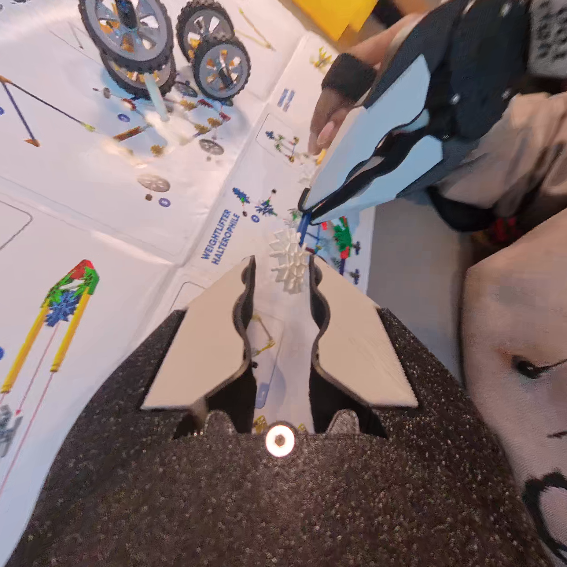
Determine whether the spot at (126, 386) is positioned at a distance of less than 2.9 cm from the camera.
=> no
Determine whether the spot at (377, 175) is positioned at a distance of less than 40 cm from the camera.
=> yes
Determine whether the spot at (431, 109) is positioned at a distance of less than 29 cm from the camera.
=> yes
Determine whether the spot at (232, 542) is positioned at a distance of less than 8.6 cm from the camera.
=> yes
Determine whether the spot at (317, 381) is positioned at a distance of less than 11 cm from the camera.
=> yes
